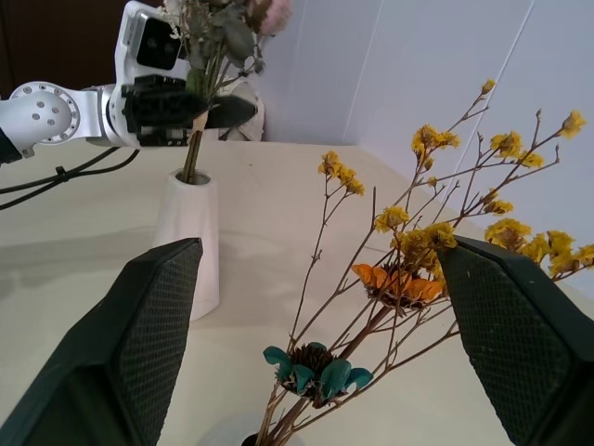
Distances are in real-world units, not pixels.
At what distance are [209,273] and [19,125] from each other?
0.703 feet

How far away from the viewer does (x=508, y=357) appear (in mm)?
72

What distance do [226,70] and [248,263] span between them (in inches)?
10.17

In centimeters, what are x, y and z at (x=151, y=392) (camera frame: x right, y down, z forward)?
(-2.6, 3.3, 6.9)

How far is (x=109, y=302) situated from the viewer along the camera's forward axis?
6.7 cm

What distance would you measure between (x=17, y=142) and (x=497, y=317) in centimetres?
39.7

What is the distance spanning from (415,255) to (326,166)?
0.236ft

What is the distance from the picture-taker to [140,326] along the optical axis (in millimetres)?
64

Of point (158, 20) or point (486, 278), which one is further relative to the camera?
point (158, 20)

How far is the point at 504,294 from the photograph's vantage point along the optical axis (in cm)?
7.3

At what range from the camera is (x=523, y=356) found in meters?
0.067

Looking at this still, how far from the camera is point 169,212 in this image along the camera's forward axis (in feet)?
1.090

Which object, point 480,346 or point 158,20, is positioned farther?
point 158,20

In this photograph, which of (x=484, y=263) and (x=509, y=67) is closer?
(x=484, y=263)

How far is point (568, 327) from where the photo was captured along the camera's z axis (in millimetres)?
61

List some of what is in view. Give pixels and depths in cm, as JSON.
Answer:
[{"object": "teal bloom", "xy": [314, 367], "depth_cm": 16.4}]

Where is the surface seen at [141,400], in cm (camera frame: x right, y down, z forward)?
(-2.7, 3.2, 6.5)

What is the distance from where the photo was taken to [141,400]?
6.5 cm
